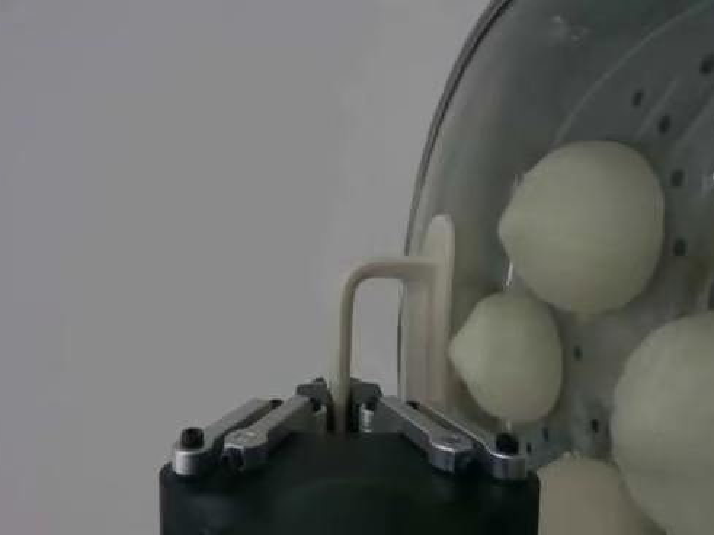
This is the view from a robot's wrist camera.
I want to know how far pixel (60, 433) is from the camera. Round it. roughly 50 cm
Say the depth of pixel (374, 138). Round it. roughly 53 cm
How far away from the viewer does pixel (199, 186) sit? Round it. roughly 51 cm
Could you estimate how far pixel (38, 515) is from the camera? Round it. roughly 50 cm
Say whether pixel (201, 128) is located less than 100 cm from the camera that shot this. yes
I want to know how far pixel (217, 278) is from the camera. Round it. roughly 53 cm
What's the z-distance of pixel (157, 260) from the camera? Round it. roughly 51 cm
